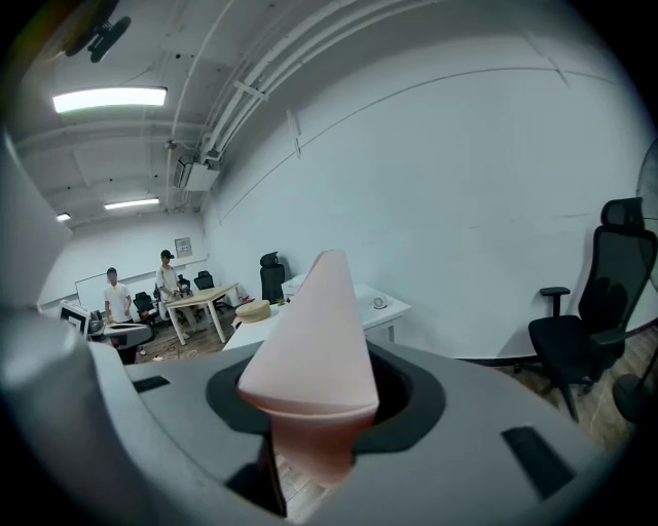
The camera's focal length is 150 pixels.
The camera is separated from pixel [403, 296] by 1108 mm.
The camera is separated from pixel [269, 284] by 1835 mm.
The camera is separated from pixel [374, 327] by 639 mm.
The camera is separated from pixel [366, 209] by 1143 mm.
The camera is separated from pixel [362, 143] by 1023 mm.
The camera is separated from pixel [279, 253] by 1911 mm.
